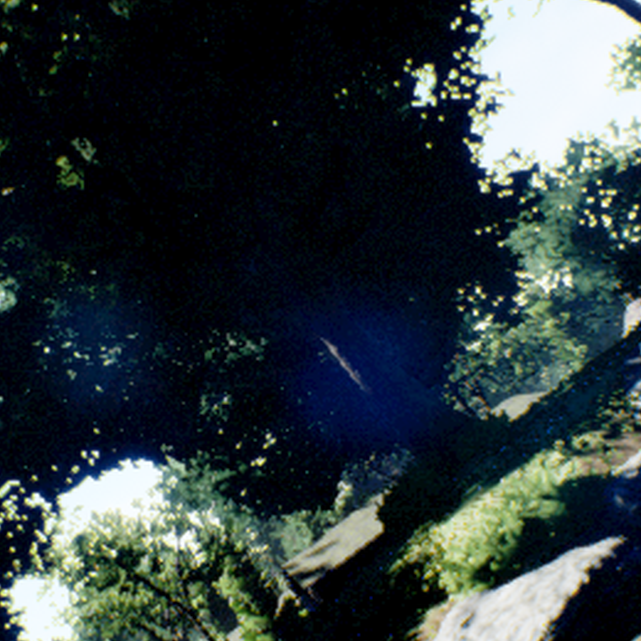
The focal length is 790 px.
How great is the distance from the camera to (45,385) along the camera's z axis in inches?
1051

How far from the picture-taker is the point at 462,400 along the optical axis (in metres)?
68.2

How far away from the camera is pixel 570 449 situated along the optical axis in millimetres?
15842

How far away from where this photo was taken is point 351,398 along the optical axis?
44.0 meters

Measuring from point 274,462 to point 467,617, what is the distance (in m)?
29.4

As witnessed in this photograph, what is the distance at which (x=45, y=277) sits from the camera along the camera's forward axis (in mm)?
23781

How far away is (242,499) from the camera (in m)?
43.0

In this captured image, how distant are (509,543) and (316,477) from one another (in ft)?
105

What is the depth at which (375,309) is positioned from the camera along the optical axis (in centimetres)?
3997

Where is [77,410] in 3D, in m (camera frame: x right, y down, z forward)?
(-8.94, 3.33, 27.65)

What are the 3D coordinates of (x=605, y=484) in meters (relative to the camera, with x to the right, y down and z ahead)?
(4.50, 2.71, 13.44)

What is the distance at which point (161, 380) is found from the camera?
3200 centimetres

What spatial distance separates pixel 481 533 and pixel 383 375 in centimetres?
1744

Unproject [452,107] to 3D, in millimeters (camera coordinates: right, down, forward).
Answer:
(5285, -8900, 35033)

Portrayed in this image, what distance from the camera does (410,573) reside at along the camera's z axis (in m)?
16.6

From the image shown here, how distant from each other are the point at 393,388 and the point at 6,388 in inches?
573

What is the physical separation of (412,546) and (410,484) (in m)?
3.80
